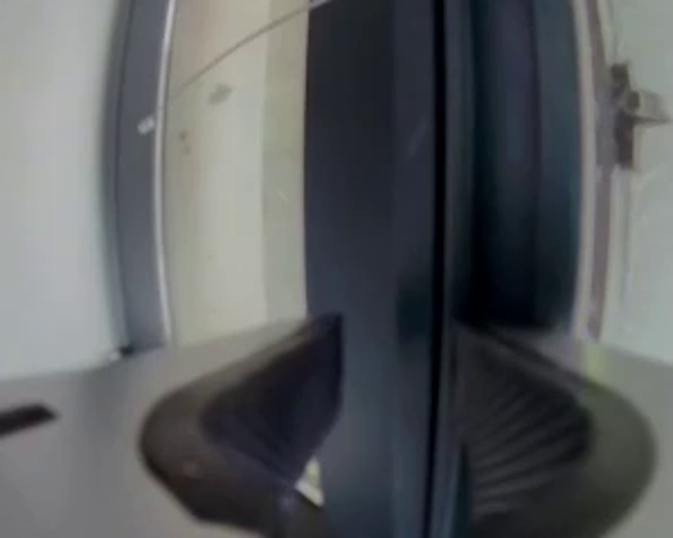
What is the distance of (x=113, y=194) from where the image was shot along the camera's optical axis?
0.607 metres

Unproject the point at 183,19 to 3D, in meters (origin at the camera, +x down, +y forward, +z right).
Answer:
(-0.475, 0.542, -0.335)

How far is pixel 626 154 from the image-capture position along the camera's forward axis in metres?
0.252

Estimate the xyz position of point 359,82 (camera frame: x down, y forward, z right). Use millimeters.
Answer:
(-71, 117, 7)

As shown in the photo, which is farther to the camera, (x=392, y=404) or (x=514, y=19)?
(x=392, y=404)

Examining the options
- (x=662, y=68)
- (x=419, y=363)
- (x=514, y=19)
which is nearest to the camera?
(x=514, y=19)

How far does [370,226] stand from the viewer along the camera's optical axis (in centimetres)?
12.8

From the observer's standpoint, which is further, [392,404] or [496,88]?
[392,404]

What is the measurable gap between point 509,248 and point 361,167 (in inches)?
2.43

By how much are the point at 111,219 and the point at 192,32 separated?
40.9cm

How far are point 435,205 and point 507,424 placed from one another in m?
0.069

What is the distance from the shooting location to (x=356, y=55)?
0.114 metres

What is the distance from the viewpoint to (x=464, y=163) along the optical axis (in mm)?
100

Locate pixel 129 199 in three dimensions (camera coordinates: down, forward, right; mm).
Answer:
(-110, 603, -396)

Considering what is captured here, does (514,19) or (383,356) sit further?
(383,356)

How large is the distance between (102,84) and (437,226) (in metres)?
0.718

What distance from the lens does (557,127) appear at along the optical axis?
0.082 meters

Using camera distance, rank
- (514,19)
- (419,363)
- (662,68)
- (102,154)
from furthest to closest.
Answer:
(102,154) → (662,68) → (419,363) → (514,19)

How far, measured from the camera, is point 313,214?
152 mm

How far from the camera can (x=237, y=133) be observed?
0.592m

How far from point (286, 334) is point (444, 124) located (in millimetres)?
82

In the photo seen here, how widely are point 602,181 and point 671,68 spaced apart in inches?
5.60

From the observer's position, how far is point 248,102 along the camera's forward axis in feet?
1.872
